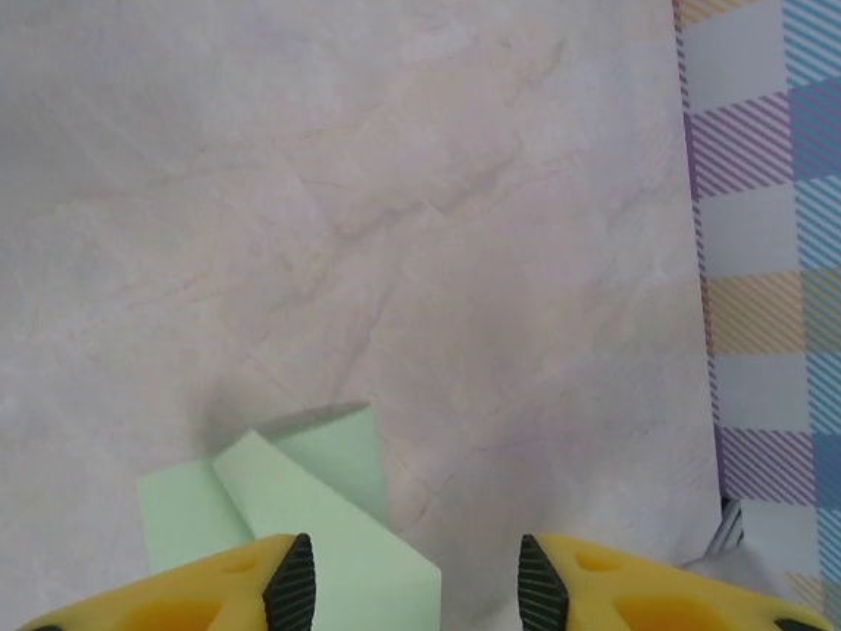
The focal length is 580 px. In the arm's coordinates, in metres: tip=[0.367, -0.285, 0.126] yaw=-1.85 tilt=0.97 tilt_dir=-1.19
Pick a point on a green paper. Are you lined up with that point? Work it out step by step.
Green paper: at (378, 589)
Spot straight below the gripper: (126, 490)
Offset right in the picture ≈ 0.080 m
Offset up in the picture ≈ -0.044 m
Picture right, in the arm's axes = (cos(yaw), sin(yaw)) = (cos(-1.85), sin(-1.85)) = (-0.276, -0.961)
Picture up, in the arm's axes = (-sin(yaw), cos(yaw)) = (0.961, -0.276)
Move = offset right * picture right + offset up * picture up = 0.080 * (-0.276, -0.961) + (-0.044) * (0.961, -0.276) = (-0.064, -0.065) m
New position = tip + move = (0.367, -0.285) + (-0.064, -0.065) = (0.303, -0.350) m
Distance to move = sqrt((-0.064)^2 + (-0.065)^2) = 0.091 m
Lined up (within 0.02 m)? 0.091 >= 0.02, so no
